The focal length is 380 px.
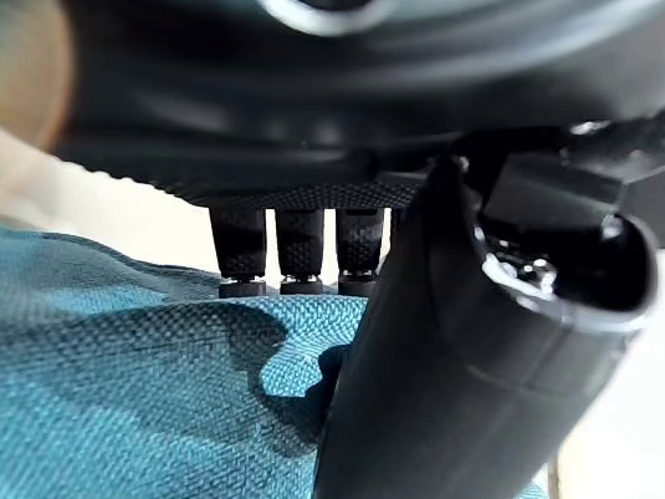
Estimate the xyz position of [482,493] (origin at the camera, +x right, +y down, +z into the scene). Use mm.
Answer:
(34, 55, 84)

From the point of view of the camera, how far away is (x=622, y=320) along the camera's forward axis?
0.064 m

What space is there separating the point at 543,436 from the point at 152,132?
0.098 metres

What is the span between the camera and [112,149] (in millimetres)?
78

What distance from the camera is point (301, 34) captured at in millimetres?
57

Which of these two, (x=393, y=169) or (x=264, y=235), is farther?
(x=264, y=235)

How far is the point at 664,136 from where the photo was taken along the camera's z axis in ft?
0.230

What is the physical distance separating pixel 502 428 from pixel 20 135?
109 mm

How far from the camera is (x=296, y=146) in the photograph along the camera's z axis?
0.232 ft

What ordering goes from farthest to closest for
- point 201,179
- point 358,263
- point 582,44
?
1. point 358,263
2. point 201,179
3. point 582,44

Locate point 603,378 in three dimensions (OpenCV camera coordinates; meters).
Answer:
(0.051, 0.024, 0.070)

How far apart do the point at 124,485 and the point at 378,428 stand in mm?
69

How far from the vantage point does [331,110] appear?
64mm

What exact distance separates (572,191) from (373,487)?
80mm

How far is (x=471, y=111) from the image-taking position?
0.214 feet

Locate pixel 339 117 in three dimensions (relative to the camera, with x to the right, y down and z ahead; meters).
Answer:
(0.001, -0.023, 0.065)

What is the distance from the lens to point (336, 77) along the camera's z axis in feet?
0.200

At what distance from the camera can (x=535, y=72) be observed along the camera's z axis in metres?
0.061

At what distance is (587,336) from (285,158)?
6.3 centimetres

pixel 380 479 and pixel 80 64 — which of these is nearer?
pixel 80 64

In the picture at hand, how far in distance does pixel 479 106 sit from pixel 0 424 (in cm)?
13.6

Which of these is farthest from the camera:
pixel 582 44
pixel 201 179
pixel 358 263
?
pixel 358 263

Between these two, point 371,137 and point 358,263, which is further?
point 358,263
